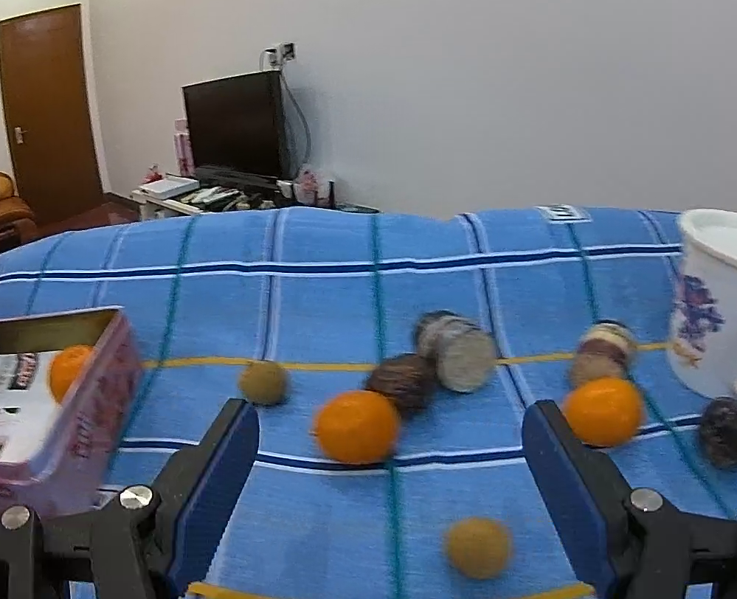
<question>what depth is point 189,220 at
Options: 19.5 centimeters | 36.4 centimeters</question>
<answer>36.4 centimeters</answer>
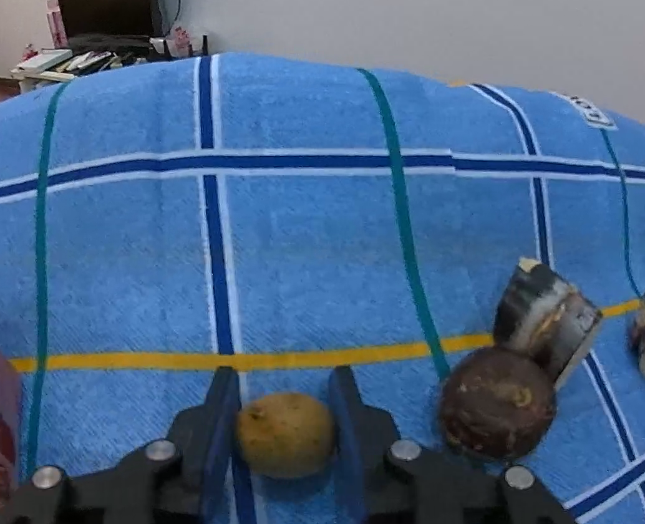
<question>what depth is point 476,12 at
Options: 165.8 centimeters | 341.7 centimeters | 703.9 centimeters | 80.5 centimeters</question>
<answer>80.5 centimeters</answer>
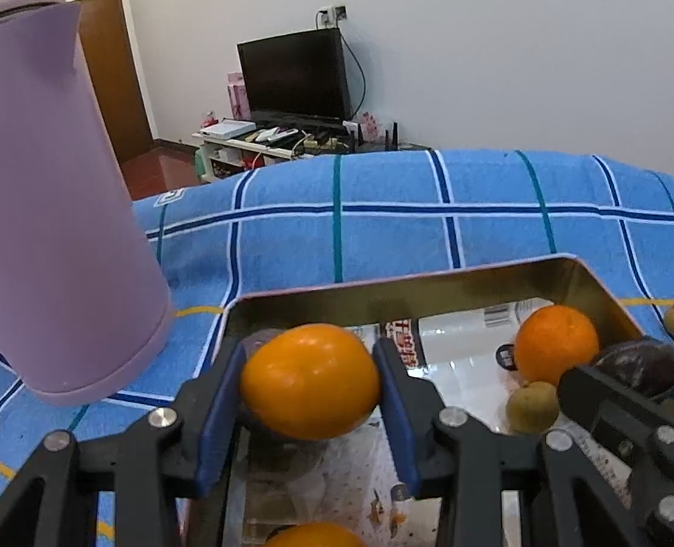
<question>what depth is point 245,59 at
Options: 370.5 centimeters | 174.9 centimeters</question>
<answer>174.9 centimeters</answer>
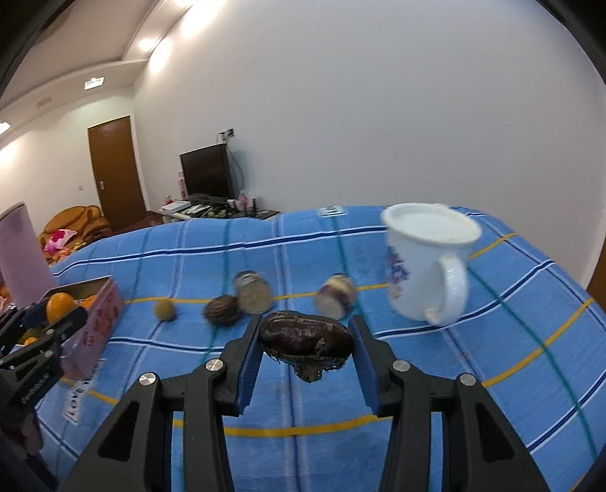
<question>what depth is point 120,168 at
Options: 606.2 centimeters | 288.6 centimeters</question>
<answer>288.6 centimeters</answer>
